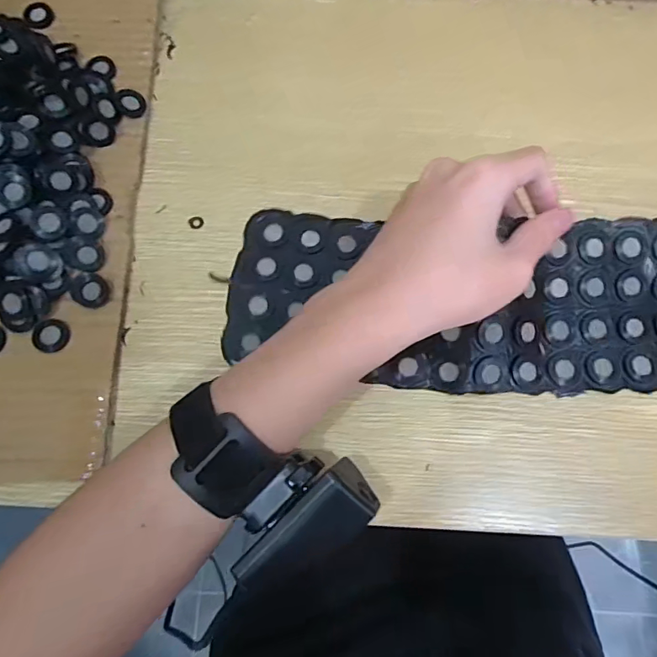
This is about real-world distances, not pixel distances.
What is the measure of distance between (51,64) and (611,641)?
1.181 metres

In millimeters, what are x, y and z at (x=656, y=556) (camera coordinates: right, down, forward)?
(626, 436, 957)

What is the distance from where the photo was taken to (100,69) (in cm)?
31.7

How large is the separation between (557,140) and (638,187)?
0.059 metres

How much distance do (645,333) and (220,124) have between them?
29.0 cm

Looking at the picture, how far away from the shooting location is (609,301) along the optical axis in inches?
11.26

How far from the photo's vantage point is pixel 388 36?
13.71 inches

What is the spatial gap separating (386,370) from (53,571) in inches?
6.95

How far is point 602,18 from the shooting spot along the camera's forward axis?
0.359m

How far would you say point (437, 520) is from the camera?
0.263 metres

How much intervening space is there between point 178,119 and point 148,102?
0.023 m

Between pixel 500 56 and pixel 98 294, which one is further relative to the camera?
pixel 500 56

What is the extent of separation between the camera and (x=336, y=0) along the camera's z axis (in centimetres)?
35.4

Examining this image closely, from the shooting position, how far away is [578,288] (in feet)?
0.932

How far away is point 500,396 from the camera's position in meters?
0.276

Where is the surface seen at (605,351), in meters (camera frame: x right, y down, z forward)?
(0.157, 0.013, 0.282)

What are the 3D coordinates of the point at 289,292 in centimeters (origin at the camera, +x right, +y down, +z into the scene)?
(-2.3, -2.1, 28.7)

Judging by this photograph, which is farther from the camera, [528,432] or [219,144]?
[219,144]

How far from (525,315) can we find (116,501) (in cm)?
22.4

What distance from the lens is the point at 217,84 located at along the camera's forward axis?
1.082ft

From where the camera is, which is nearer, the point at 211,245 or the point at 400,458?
the point at 400,458
